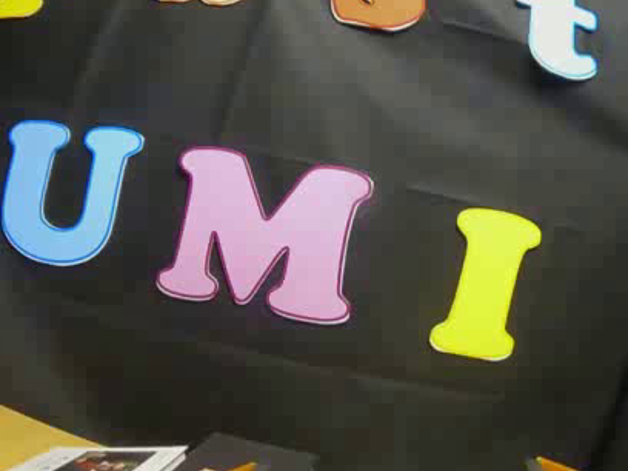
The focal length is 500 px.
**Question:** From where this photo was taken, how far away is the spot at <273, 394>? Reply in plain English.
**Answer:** 0.877 meters from the camera.

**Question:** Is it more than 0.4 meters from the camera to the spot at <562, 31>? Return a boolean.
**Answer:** True

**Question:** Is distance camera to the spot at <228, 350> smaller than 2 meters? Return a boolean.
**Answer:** True

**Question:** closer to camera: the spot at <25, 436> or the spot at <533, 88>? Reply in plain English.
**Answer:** The spot at <25, 436> sits closer.

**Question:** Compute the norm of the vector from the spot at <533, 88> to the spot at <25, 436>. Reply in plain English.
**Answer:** About 1.234 meters.

